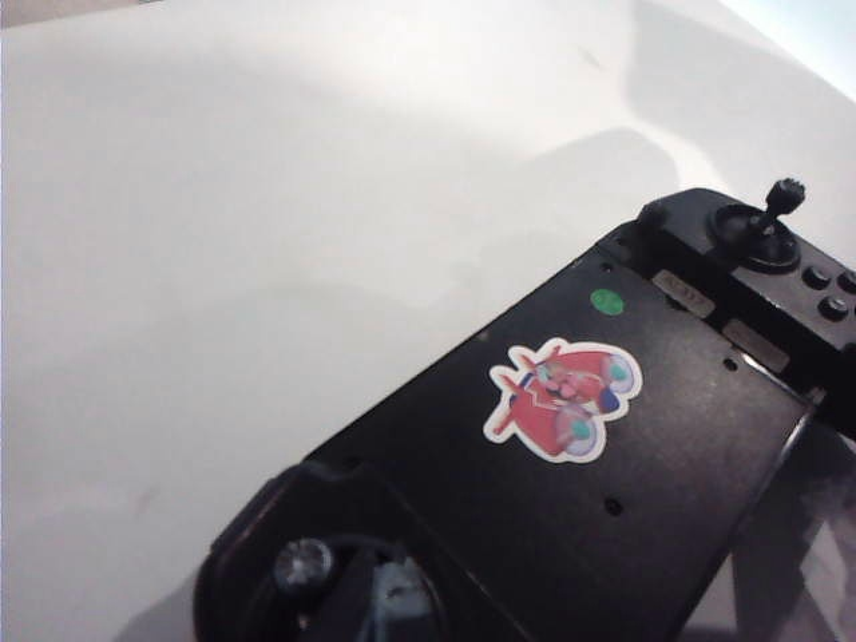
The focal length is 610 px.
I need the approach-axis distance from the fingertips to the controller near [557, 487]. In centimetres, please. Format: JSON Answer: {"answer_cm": 4.1}
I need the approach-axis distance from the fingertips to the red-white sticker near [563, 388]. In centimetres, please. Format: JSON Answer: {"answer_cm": 6.6}
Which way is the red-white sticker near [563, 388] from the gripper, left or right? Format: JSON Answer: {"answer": "right"}
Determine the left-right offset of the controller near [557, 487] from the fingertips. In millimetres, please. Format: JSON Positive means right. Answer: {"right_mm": 36}
